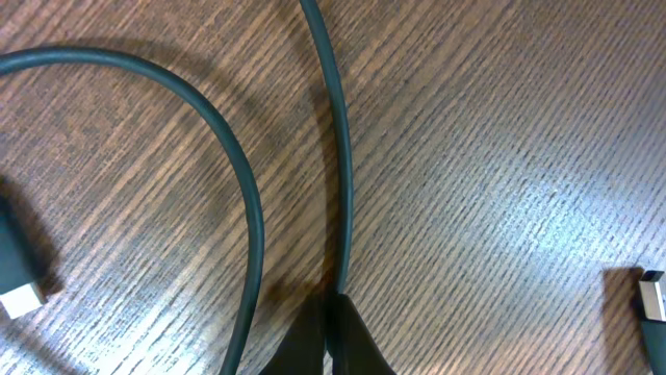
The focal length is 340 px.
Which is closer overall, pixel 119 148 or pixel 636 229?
pixel 119 148

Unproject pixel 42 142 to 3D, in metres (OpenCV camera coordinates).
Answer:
(-0.076, -0.012, 0.089)

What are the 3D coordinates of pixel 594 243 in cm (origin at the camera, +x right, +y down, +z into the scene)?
(8.8, 1.9, 11.1)

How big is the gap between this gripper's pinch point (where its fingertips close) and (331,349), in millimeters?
12

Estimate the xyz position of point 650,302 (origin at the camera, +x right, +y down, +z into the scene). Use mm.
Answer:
(103, 37, 108)

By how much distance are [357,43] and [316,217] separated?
0.171 feet

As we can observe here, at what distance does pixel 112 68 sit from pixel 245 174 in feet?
0.15

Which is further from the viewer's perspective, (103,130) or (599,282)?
(599,282)

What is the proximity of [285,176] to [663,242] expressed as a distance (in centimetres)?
12.9

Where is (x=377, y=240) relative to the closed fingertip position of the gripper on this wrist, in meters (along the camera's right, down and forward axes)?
(0.014, -0.019, 0.007)

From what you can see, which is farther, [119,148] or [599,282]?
[599,282]

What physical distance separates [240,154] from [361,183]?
0.04 metres

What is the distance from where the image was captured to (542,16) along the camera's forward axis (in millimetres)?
106

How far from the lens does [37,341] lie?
90 millimetres

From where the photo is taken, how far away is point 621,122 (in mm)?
111

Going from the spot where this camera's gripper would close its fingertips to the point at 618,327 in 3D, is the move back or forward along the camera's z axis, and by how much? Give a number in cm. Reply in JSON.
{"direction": "forward", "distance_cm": 1.8}

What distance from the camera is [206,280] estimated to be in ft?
0.31

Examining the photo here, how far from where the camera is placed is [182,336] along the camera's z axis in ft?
0.31

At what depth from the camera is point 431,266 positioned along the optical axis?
0.10m

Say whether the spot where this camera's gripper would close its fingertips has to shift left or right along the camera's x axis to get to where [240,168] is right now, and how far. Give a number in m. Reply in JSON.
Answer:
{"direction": "left", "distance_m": 0.024}

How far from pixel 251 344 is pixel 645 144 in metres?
0.14

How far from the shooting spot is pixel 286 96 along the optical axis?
0.10 metres

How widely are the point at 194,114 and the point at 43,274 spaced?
2.32 inches

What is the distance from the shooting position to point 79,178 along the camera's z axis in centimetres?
9.0

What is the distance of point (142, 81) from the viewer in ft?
0.30
